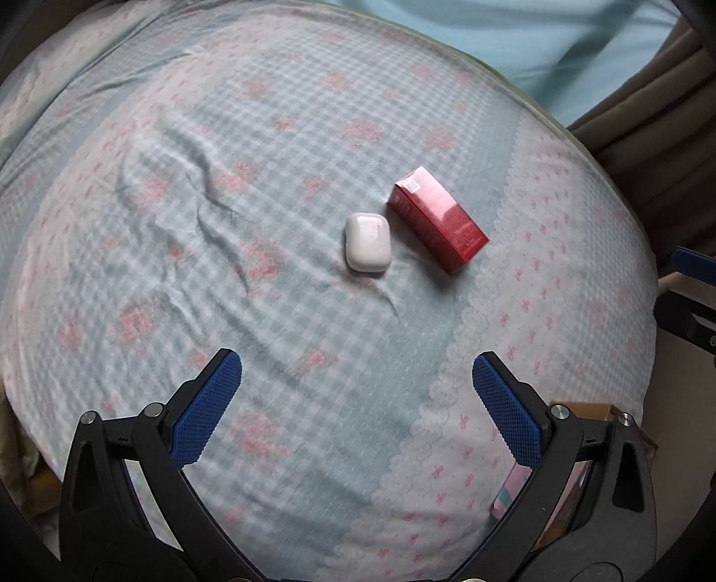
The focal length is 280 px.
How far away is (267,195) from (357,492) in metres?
0.31

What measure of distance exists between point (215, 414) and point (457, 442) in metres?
0.25

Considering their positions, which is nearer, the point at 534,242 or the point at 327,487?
the point at 327,487

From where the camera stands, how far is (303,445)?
20.8 cm

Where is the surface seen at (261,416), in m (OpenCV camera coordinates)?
(-0.086, 0.125, 0.209)

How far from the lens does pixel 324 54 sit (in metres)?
0.34

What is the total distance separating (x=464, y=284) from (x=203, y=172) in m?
0.31

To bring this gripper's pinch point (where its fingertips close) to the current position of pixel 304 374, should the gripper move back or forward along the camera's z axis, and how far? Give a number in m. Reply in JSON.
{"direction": "forward", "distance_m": 0.098}

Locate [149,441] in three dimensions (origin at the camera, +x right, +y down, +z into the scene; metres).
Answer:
(-0.057, 0.046, 0.048)

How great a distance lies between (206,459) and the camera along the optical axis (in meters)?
0.18

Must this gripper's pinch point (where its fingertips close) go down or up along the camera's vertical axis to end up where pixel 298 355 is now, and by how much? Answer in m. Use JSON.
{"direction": "down", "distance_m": 0.036}

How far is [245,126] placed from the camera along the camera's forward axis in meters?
0.28

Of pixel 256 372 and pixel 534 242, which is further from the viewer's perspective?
pixel 534 242

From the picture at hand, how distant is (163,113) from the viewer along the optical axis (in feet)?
0.86

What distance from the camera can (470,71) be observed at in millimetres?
389

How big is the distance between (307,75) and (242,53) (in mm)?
140

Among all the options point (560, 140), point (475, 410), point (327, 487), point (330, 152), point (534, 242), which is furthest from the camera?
point (560, 140)

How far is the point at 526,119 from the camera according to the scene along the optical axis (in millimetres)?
389

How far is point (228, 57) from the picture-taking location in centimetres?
31.1

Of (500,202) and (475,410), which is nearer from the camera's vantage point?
(475,410)

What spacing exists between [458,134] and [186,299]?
39.3cm

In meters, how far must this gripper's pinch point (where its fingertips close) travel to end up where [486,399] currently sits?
0.07

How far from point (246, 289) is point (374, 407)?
158 millimetres

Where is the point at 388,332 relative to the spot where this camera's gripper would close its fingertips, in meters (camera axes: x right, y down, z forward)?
(0.028, 0.019, 0.123)

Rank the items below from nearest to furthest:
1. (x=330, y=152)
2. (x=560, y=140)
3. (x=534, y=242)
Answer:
(x=330, y=152), (x=534, y=242), (x=560, y=140)

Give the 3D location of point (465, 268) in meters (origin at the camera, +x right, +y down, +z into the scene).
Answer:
(0.116, -0.006, 0.286)

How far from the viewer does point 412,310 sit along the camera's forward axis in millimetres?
264
